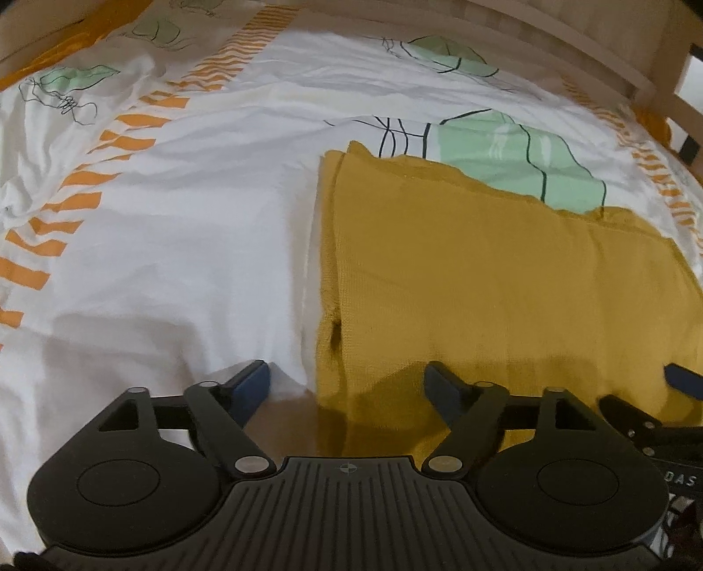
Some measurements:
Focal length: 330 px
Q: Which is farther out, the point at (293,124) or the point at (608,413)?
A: The point at (293,124).
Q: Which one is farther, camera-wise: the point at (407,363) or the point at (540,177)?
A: The point at (540,177).
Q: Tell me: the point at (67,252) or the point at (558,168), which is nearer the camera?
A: The point at (67,252).
